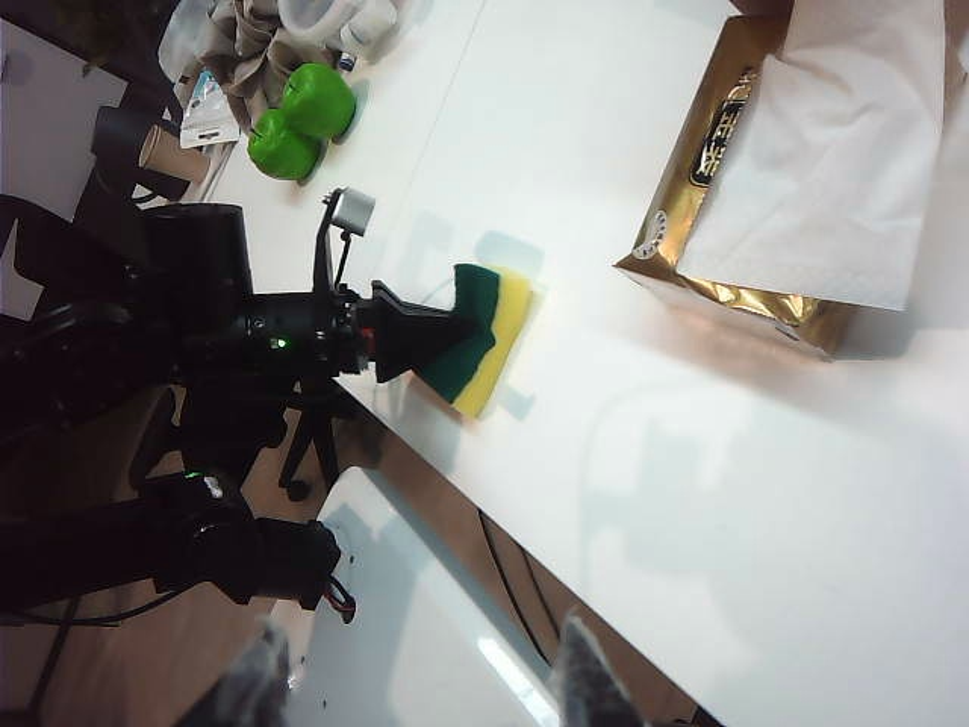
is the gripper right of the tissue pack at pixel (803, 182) no
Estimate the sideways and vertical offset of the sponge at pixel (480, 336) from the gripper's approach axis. Go 0.8 cm to the left and 16.0 cm down.
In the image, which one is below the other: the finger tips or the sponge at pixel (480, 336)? In the image, the finger tips are below the sponge at pixel (480, 336).
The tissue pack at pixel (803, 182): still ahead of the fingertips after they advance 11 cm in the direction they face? yes
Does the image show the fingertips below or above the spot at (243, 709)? The fingertips appear above the spot at (243, 709) in the image.
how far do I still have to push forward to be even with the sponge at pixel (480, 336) I'd say 36.5 cm.
